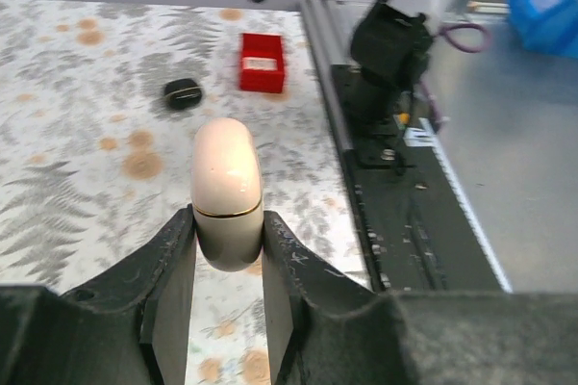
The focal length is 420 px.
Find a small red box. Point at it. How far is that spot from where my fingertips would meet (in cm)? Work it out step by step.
Where the fingertips would meet: at (227, 220), depth ~ 14.9 cm
Small red box: at (261, 66), depth ~ 61.6 cm
Forward = object depth - fingertip depth = 61.6 - 14.9 = 46.7 cm
Right of the fingertips ~ 4.3 cm
Down from the fingertips ~ -16.9 cm
Total distance = sqrt(forward**2 + right**2 + down**2) = sqrt(46.7**2 + 4.3**2 + (-16.9)**2) = 49.8 cm
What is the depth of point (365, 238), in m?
0.44
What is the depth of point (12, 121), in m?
0.51
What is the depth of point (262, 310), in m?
0.38
